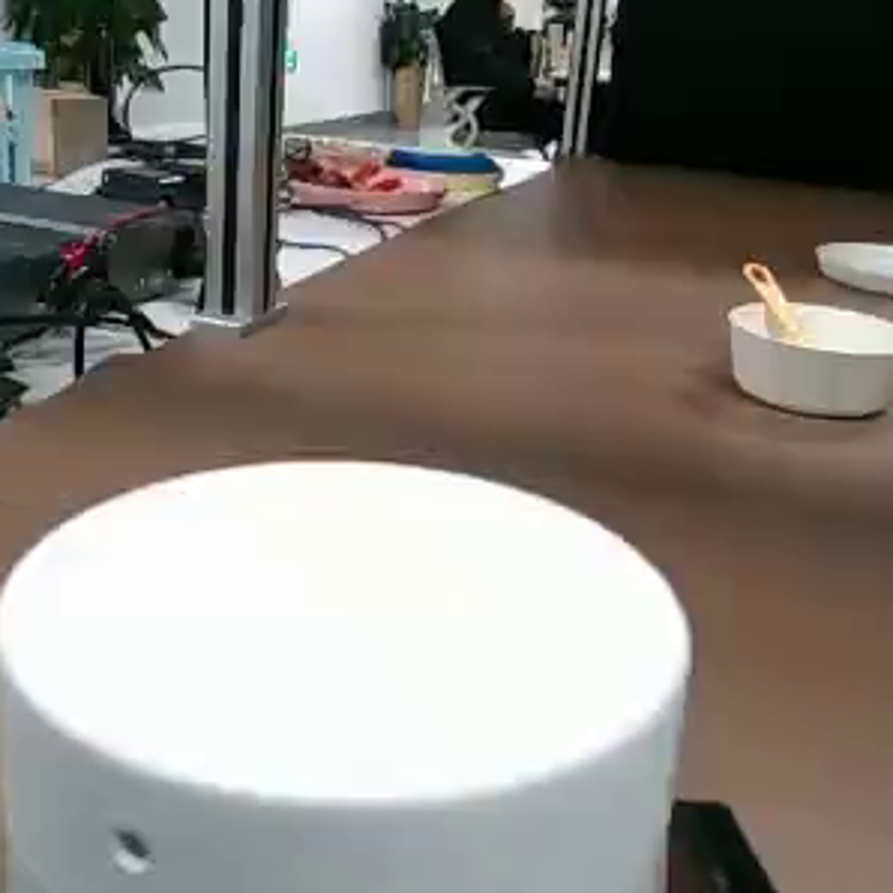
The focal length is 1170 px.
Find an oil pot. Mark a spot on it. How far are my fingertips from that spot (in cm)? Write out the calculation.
Where the fingertips would meet: at (339, 816), depth ≈ 15.6 cm
Oil pot: at (340, 783), depth ≈ 7.9 cm
Ahead = object depth − fingertip depth = 7.9 − 15.6 = -7.7 cm
Right of the fingertips ≈ 0.4 cm
Down from the fingertips ≈ -2.7 cm
Straight-line distance = √(ahead² + right² + down²) = √((-7.7)² + 0.4² + (-2.7)²) = 8.2 cm
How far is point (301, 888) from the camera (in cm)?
8.1
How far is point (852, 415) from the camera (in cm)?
71.7
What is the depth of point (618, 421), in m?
0.691
